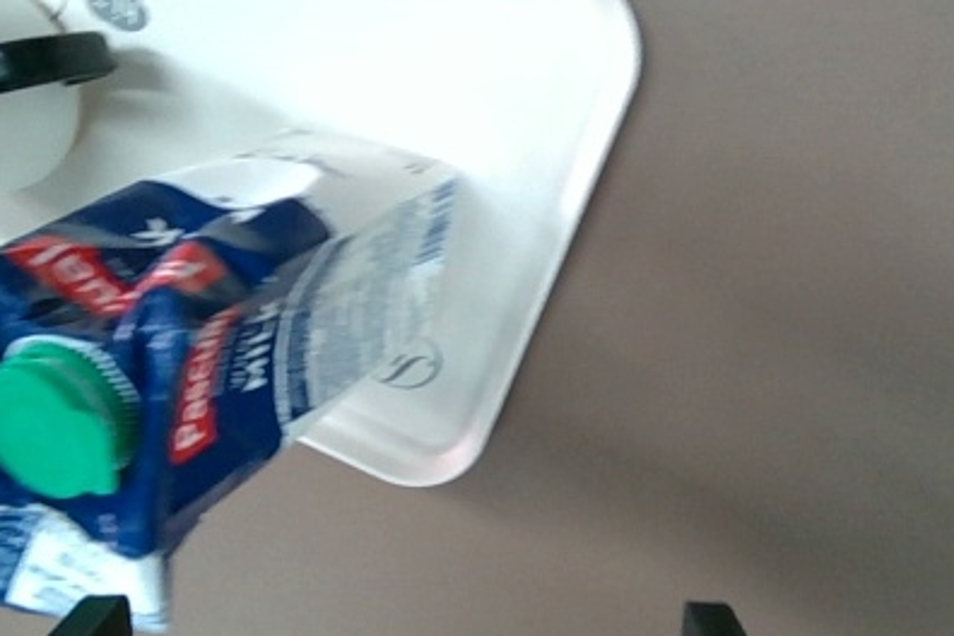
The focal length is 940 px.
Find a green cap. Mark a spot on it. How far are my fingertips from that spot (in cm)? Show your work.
Where the fingertips would meet: pixel (416, 625), depth ≈ 16.4 cm
Green cap: pixel (51, 415), depth ≈ 18.5 cm
Forward = object depth - fingertip depth = 18.5 - 16.4 = 2.1 cm
Right of the fingertips ≈ -7.4 cm
Down from the fingertips ≈ -3.4 cm
Total distance = sqrt(forward^2 + right^2 + down^2) = sqrt(2.1^2 + (-7.4)^2 + (-3.4)^2) = 8.4 cm
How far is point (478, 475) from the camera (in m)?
0.39
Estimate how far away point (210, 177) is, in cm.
27.3
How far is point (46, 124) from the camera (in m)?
0.36
